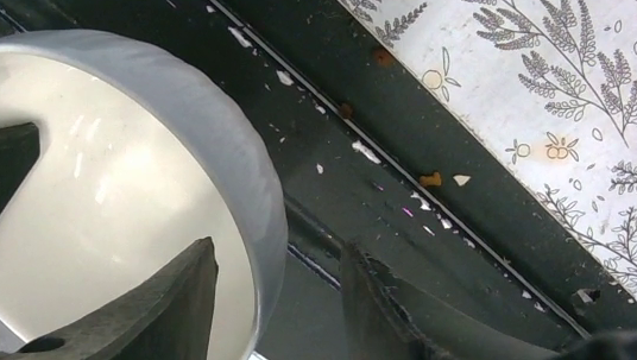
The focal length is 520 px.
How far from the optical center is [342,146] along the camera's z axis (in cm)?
22.9

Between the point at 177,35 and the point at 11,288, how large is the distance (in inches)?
4.59

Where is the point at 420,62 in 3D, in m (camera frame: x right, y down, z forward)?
(0.041, -0.048, 0.216)

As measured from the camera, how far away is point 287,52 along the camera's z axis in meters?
0.217

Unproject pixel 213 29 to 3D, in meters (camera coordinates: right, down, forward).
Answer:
(-0.044, -0.062, 0.210)

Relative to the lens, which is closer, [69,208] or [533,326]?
[69,208]

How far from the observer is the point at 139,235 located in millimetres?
193

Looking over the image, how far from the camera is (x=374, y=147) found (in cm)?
23.1

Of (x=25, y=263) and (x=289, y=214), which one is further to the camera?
(x=289, y=214)

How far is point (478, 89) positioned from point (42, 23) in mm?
185

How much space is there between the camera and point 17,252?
17.4 cm

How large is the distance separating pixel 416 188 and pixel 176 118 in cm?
14.3

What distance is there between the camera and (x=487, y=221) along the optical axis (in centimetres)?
24.8

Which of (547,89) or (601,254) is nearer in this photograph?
(547,89)

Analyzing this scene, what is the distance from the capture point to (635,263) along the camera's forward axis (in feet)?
0.825

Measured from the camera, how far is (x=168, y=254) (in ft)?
0.635

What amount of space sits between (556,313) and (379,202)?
0.113m

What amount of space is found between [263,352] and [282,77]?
0.144m

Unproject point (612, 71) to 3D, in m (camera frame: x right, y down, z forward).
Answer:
(0.119, -0.044, 0.218)

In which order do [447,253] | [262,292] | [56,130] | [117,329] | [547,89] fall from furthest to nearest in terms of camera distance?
[447,253] → [547,89] → [56,130] → [262,292] → [117,329]

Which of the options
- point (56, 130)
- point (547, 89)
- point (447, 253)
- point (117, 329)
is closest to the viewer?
point (117, 329)

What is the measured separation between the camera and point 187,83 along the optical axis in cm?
13.0

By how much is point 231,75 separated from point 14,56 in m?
0.104
